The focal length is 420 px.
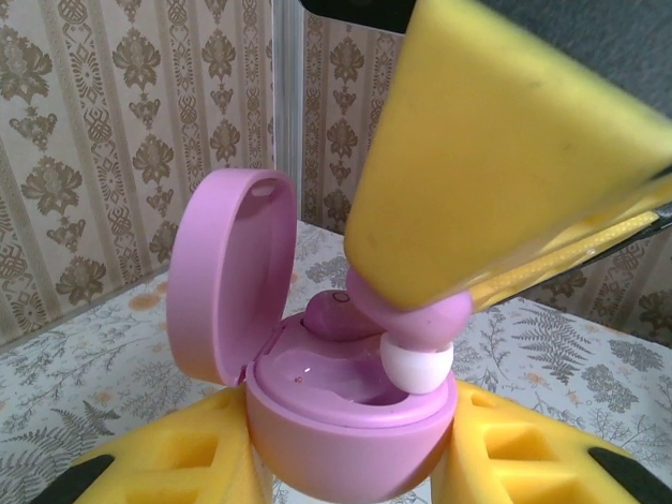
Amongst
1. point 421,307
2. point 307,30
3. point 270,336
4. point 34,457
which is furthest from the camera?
point 307,30

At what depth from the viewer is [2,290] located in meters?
0.498

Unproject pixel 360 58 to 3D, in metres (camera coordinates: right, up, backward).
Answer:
(0.041, 0.324, -0.697)

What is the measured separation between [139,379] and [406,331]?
47.2cm

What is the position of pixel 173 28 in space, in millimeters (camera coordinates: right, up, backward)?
(-226, 310, -576)

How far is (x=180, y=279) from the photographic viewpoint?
0.197 feet

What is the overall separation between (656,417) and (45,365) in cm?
67.8

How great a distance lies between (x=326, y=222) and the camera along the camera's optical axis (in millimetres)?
883

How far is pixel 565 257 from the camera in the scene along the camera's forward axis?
78 millimetres

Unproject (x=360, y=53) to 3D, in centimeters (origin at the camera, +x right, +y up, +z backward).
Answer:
(4.1, 33.1, -69.2)

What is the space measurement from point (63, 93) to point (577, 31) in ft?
1.925

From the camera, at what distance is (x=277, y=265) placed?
108mm

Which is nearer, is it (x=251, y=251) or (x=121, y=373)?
(x=251, y=251)

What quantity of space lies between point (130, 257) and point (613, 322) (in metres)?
0.748

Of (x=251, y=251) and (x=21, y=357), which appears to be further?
(x=21, y=357)

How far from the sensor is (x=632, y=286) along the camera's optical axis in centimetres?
59.9

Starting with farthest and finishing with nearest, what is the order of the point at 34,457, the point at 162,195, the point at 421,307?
1. the point at 162,195
2. the point at 34,457
3. the point at 421,307

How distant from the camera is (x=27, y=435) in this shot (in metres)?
0.392

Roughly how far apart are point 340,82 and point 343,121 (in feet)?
0.223

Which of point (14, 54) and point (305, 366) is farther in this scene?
point (14, 54)

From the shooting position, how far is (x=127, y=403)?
0.429 m

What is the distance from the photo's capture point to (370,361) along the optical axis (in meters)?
0.082

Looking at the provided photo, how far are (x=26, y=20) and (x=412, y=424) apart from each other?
573mm
